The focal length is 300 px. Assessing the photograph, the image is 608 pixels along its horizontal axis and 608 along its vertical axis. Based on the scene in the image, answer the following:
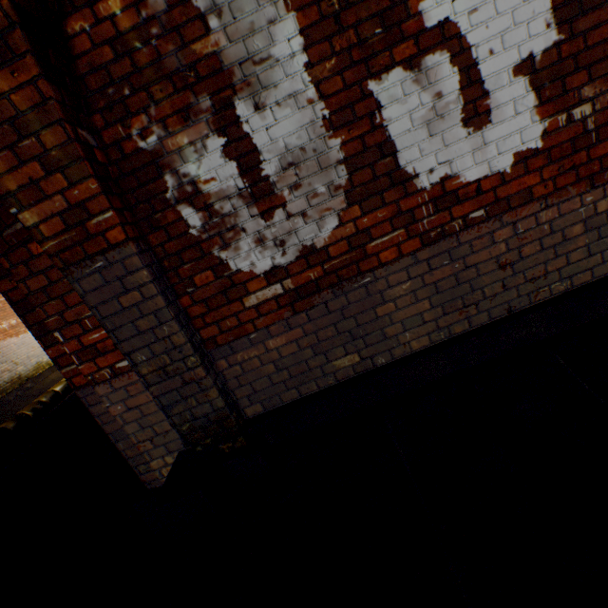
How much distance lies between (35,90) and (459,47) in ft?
7.64

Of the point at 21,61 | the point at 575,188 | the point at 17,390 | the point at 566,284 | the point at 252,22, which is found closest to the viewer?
the point at 21,61

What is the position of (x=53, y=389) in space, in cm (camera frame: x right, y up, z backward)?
(-637, -216, -773)

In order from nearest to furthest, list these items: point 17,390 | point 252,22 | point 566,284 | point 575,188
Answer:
1. point 252,22
2. point 575,188
3. point 566,284
4. point 17,390

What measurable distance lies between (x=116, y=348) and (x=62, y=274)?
0.59 m

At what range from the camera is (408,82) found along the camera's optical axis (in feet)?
6.05

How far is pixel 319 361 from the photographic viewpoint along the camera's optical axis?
2.34m

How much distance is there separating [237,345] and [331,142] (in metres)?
1.53

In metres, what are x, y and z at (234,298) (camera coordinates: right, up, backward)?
(-0.50, 0.04, -2.18)

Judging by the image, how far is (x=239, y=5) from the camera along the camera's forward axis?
1.70 metres

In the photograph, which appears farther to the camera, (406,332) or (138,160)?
(406,332)

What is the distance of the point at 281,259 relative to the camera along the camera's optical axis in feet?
6.93

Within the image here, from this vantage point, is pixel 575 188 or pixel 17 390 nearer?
pixel 575 188

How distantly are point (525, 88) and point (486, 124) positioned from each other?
0.29 meters

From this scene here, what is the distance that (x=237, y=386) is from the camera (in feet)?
7.79

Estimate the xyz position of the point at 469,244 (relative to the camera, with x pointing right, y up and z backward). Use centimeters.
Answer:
(117, 42, -214)

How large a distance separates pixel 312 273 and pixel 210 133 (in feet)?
3.55

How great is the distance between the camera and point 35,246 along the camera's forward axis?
1925mm

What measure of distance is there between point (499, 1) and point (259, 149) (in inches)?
63.2

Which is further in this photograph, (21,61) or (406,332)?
(406,332)

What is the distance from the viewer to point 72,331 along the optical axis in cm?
209

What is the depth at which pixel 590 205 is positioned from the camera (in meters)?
2.09

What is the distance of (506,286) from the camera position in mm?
2234
